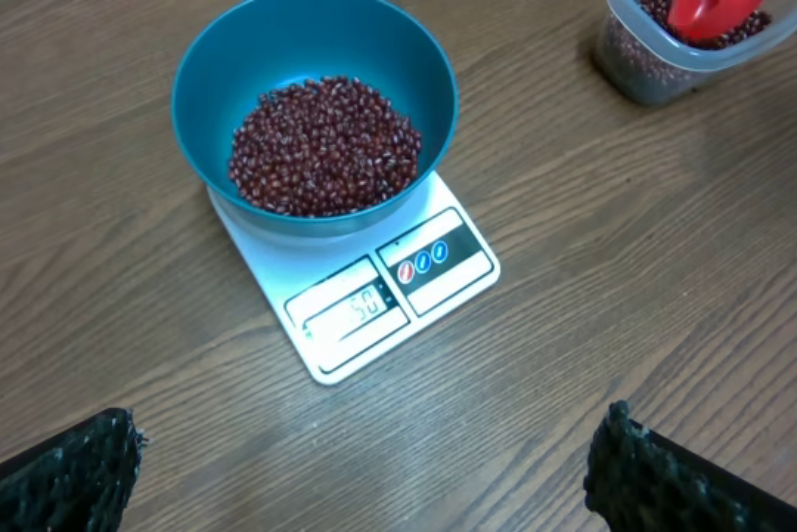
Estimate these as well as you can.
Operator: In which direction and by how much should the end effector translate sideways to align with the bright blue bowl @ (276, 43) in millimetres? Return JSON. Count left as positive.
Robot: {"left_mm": 67}
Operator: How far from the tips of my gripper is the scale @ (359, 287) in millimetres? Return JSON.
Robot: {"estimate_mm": 233}
